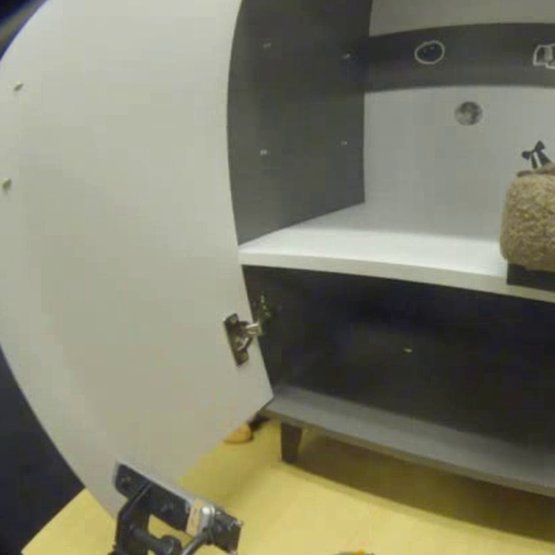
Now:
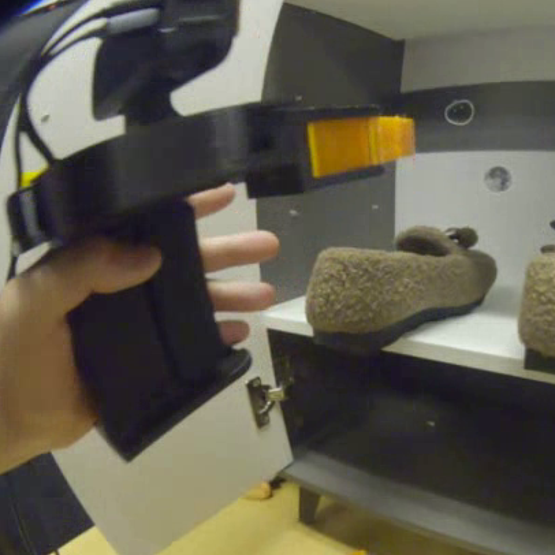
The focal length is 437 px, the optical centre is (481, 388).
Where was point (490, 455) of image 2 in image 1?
[468, 381]
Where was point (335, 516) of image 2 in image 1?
[318, 449]
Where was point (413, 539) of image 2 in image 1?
[397, 466]
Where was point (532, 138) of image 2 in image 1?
[503, 76]
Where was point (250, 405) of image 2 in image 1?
[228, 342]
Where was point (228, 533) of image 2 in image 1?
[213, 480]
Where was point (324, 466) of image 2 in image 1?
[305, 400]
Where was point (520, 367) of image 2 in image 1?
[502, 283]
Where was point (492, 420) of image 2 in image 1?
[467, 347]
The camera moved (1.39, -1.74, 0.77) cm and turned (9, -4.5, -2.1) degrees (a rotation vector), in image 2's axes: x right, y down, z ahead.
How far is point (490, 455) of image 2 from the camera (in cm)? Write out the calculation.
In image 1: (468, 381)
Lens distortion: too large to triangulate
Depth by eye ≈ 50.2 cm
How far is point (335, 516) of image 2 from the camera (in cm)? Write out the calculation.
In image 1: (318, 449)
Lens distortion: too large to triangulate
Depth by eye ≈ 54.4 cm
